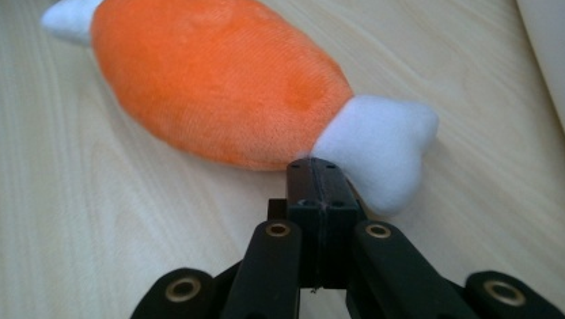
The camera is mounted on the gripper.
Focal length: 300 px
What's the camera depth reading for the spot at pixel (541, 179)? Reply in plain English.
=> 125mm or so.
closer to camera: the spot at pixel (257, 48) or the spot at pixel (348, 71)? Reply in plain English.
=> The spot at pixel (257, 48) is in front.
Tell me how far it is between the spot at pixel (257, 48) and the spot at pixel (348, 71). Reply in plain English.
=> Roughly 66mm in a straight line.
is the spot at pixel (311, 245) more distant from the lens than the spot at pixel (74, 57)
Write 1 for yes and 0 for no.
=> 0
Quick sanity check: the spot at pixel (334, 54) more than 300mm out from the camera? Write 1 for yes and 0 for no.
=> 0
Estimate how far from the lens the spot at pixel (291, 141) is. Reply in plain English.
=> The spot at pixel (291, 141) sits about 96mm away.
